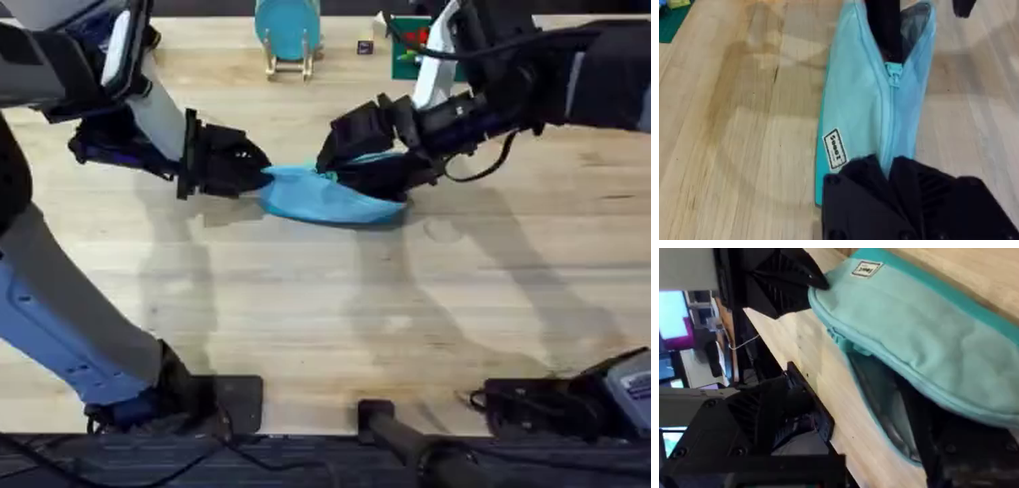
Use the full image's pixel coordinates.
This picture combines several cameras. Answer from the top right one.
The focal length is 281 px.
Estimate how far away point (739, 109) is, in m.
0.316
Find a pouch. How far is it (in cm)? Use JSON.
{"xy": [870, 100], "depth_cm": 22.1}
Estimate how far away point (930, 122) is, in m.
0.308
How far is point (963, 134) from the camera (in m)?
0.300
